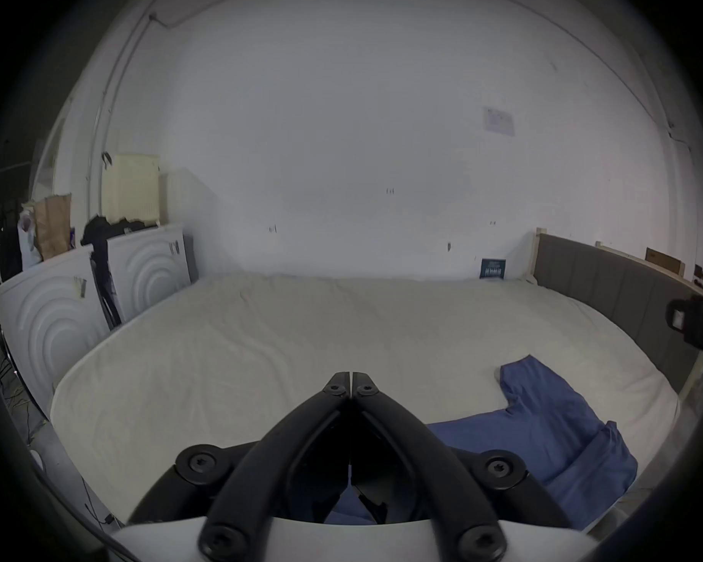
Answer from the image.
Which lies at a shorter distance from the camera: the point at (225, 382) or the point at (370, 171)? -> The point at (225, 382).
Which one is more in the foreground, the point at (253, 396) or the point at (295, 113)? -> The point at (253, 396).
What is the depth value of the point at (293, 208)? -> Approximately 1102 millimetres.
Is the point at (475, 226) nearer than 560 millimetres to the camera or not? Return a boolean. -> False
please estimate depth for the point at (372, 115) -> Approximately 919 millimetres.
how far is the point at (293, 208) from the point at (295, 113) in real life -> Approximately 548 millimetres.
